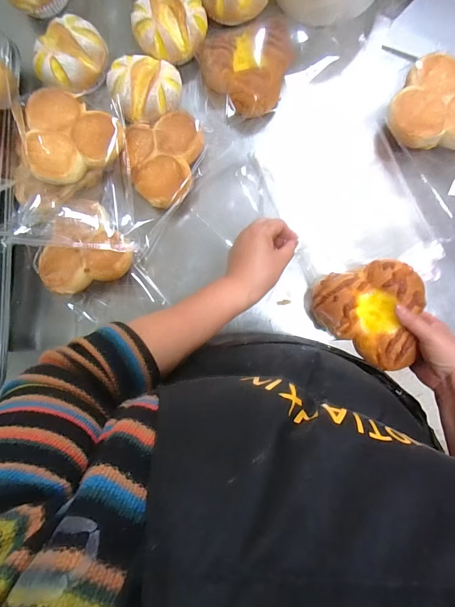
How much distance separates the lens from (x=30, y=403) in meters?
0.23

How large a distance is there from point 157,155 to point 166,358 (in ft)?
1.13

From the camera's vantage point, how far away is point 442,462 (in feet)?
0.69

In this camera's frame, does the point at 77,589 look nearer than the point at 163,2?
Yes

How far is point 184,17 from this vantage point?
1.754 ft

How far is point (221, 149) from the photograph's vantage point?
561 millimetres

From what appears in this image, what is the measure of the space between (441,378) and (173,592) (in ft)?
1.27

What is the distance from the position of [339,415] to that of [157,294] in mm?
383

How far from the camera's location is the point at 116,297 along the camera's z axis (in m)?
0.53

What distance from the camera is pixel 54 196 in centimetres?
51.9

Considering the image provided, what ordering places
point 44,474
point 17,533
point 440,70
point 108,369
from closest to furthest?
1. point 17,533
2. point 44,474
3. point 108,369
4. point 440,70

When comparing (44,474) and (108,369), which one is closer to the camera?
(44,474)

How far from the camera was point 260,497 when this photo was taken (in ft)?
0.51

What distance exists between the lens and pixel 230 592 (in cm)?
12.9

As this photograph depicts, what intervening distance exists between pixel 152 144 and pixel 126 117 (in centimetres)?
7.4

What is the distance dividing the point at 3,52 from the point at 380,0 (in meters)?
0.62

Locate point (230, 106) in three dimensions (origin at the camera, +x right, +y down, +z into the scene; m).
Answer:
(0.004, -0.314, 0.540)

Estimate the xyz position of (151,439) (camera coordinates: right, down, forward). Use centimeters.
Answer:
(-4.0, 7.3, 18.1)

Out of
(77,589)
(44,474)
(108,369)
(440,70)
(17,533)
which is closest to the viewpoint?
(77,589)

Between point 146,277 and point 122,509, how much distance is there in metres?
0.42

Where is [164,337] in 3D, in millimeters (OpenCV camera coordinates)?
(-62, 33, 332)

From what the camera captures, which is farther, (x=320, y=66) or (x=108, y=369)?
(x=320, y=66)

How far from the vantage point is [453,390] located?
38.3 cm
